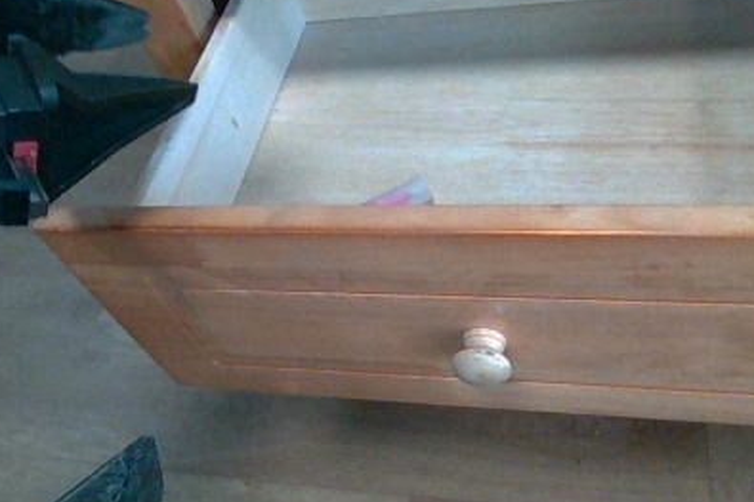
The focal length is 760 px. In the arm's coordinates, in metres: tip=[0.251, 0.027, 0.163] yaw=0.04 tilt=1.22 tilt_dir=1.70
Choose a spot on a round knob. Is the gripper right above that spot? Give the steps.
Round knob: at (481, 359)
Where the gripper would land: below the picture
Error right in the picture ≈ -0.014 m
Error up in the picture ≈ 0.131 m
Picture right, in the arm's axes = (cos(yaw), sin(yaw)) = (cos(0.04), sin(0.04)) = (0.999, 0.040)
Picture up, in the arm's axes = (-sin(yaw), cos(yaw)) = (-0.040, 0.999)
Move = error right × picture right + error up × picture up = -0.014 × (0.999, 0.040) + 0.131 × (-0.040, 0.999) = (-0.019, 0.130) m
Goal = tip + move = (0.251, 0.027) + (-0.019, 0.130) = (0.232, 0.157) m
Length of the move = √((-0.019)² + 0.130²) = 0.131 m
Lined up (within 0.02 m)? 0.131 ≥ 0.02, so no
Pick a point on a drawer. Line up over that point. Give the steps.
Drawer: at (359, 327)
Where the gripper would land: below the picture
Error right in the picture ≈ -0.068 m
Error up in the picture ≈ 0.157 m
Picture right, in the arm's axes = (cos(yaw), sin(yaw)) = (cos(0.04), sin(0.04)) = (0.999, 0.040)
Picture up, in the arm's axes = (-sin(yaw), cos(yaw)) = (-0.040, 0.999)
Move = error right × picture right + error up × picture up = -0.068 × (0.999, 0.040) + 0.157 × (-0.040, 0.999) = (-0.074, 0.154) m
Goal = tip + move = (0.251, 0.027) + (-0.074, 0.154) = (0.177, 0.181) m
Length of the move = √((-0.074)² + 0.154²) = 0.171 m
Lined up already (within 0.02 m)? 0.171 ≥ 0.02, so no
